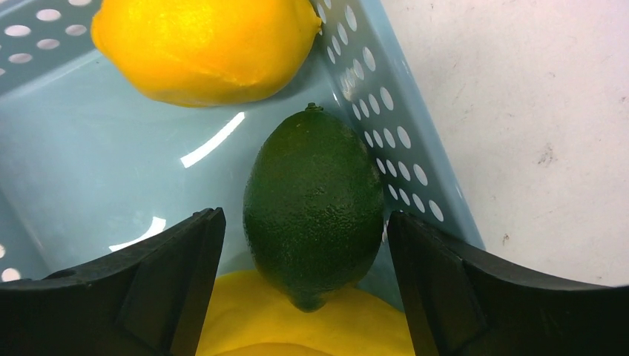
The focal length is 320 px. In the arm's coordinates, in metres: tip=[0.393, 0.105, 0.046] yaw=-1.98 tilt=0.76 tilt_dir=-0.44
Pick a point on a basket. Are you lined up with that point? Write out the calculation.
Basket: pixel (119, 161)
Going straight down, the gripper lands at: (305, 217)
Error right in the image ≈ -0.103 m
Error up in the image ≈ 0.025 m
Image right, in the arm's axes = (cos(yaw), sin(yaw)) = (cos(-1.98), sin(-1.98)) = (-0.398, -0.917)
Image up, in the arm's axes = (-sin(yaw), cos(yaw)) = (0.917, -0.398)
Move = error right × image right + error up × image up = -0.103 × (-0.398, -0.917) + 0.025 × (0.917, -0.398) = (0.064, 0.085) m
New position = tip + move = (0.393, 0.105) + (0.064, 0.085) = (0.457, 0.190) m
Length of the move = √(0.064² + 0.085²) = 0.106 m
Lined up (within 0.02 m)? 0.106 ≥ 0.02, so no
